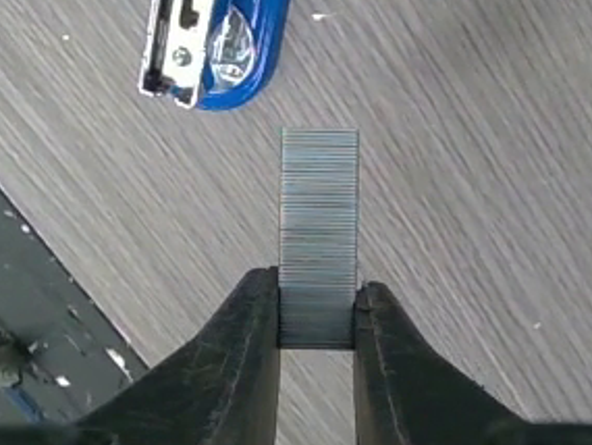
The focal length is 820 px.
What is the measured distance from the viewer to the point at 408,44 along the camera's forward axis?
0.219 meters

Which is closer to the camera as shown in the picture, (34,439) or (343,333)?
(34,439)

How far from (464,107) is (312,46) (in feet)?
0.149

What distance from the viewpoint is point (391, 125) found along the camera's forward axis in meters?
0.232

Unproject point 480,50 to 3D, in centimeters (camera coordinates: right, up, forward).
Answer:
(5.0, 4.6, 21.5)

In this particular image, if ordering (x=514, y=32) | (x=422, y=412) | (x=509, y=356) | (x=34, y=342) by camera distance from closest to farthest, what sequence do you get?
1. (x=422, y=412)
2. (x=514, y=32)
3. (x=509, y=356)
4. (x=34, y=342)

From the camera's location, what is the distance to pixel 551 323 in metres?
0.251

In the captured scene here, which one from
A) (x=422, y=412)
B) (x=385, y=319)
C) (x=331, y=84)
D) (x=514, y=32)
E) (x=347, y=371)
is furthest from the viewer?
(x=347, y=371)

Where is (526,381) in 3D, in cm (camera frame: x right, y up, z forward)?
(7.5, -5.2, 26.4)

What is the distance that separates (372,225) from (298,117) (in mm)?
41

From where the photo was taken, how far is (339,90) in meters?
0.231

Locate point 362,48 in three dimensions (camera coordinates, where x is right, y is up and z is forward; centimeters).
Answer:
(1.8, 4.8, 22.3)

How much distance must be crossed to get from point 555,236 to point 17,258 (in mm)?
183

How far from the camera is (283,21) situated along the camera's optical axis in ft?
0.730

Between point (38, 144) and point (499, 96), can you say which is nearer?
point (499, 96)

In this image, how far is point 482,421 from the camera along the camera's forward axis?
8.1 centimetres

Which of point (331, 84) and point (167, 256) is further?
point (167, 256)

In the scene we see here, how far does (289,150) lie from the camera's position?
0.134m

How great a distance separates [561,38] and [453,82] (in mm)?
31

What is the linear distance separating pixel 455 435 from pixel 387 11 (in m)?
0.159

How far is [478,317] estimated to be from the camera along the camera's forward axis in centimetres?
25.6

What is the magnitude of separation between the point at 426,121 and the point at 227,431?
0.163 m

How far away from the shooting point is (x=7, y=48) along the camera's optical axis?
0.825ft
